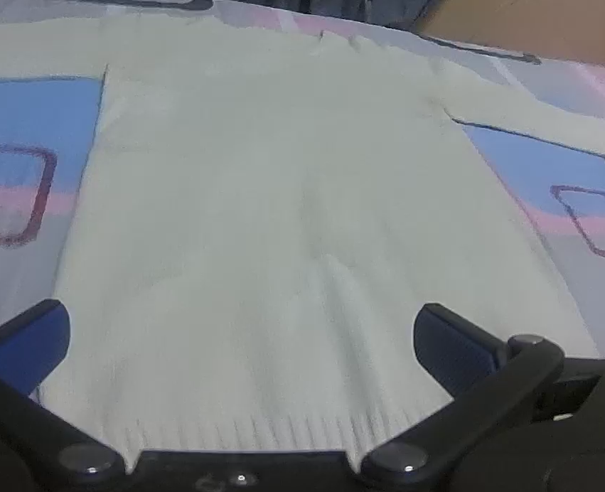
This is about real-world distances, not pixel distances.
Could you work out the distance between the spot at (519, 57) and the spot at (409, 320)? 25.2in
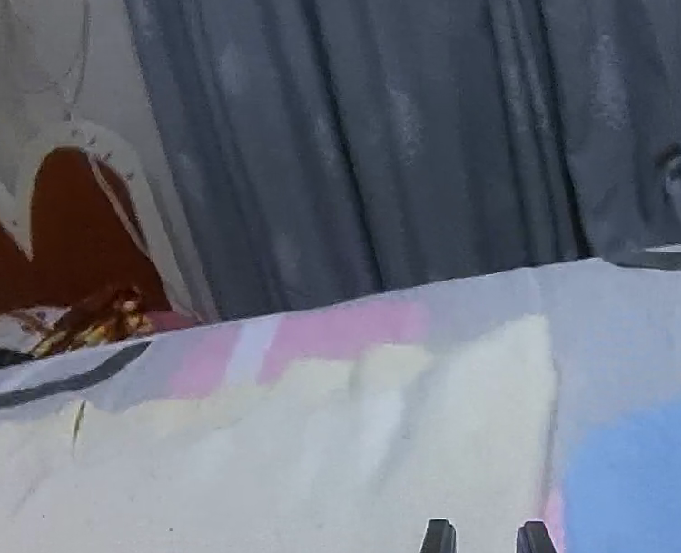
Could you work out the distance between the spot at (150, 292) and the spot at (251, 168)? 15.6in
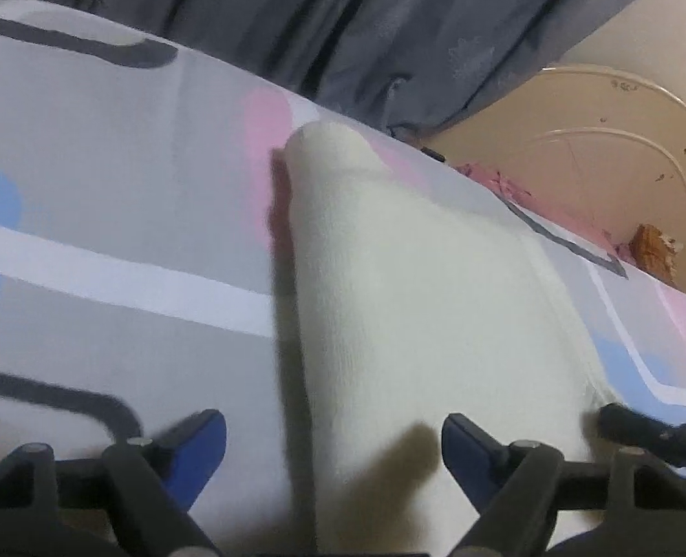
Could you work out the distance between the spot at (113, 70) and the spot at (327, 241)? 6.9in
